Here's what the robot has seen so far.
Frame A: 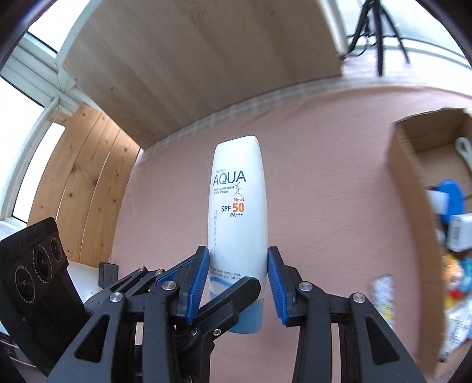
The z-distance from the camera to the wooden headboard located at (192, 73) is 270 mm.
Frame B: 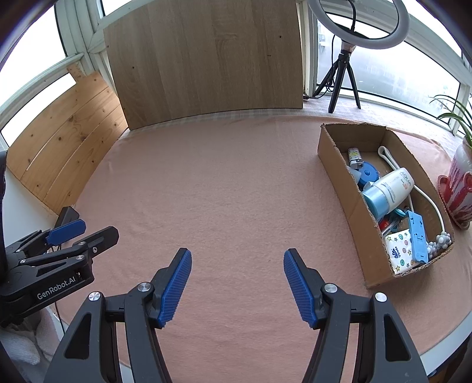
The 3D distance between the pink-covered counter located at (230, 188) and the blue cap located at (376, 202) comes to 204 mm.
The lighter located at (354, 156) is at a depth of 240 mm.
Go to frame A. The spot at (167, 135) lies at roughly 409 mm from the camera.
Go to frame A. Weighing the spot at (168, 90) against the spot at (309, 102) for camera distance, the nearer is the spot at (309, 102).
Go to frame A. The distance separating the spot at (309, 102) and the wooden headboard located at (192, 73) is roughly 220 mm.
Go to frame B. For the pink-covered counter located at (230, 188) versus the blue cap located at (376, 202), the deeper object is the pink-covered counter.
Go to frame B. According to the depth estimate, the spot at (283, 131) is 345 mm from the camera.
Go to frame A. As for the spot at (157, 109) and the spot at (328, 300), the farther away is the spot at (157, 109).
